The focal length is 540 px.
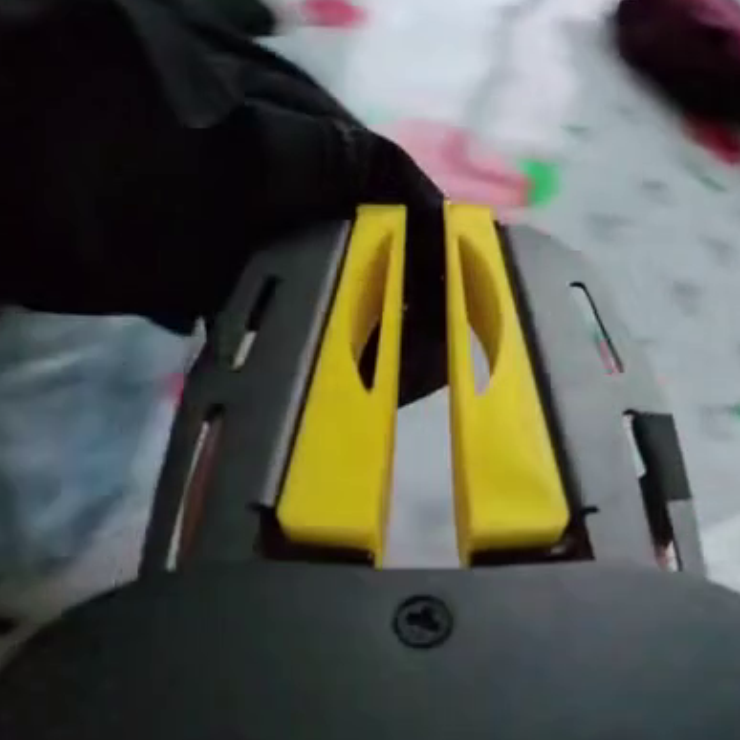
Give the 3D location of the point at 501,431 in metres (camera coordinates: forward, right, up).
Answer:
(0.077, 0.019, -0.009)

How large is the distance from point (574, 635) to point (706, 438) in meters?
0.497

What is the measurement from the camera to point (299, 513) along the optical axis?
71mm

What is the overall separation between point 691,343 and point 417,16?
558mm

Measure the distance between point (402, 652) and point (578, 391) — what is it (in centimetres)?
4.7

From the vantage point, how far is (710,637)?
51 millimetres

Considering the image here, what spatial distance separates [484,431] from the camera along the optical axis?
0.077 m

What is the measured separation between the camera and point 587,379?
8.2cm

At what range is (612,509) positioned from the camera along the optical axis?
6.8 cm

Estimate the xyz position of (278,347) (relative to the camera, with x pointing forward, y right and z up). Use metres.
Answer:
(0.088, -0.015, 0.003)

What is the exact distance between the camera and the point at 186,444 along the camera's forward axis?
7.9cm

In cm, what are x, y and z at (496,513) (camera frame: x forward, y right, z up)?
(7.0, 1.6, -1.9)

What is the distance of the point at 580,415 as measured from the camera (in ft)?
0.255

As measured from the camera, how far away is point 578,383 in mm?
81

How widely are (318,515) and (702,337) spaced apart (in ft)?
1.836

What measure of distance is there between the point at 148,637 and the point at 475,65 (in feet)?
2.373

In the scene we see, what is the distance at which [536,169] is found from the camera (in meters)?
0.561

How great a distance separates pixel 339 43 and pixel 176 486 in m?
0.644
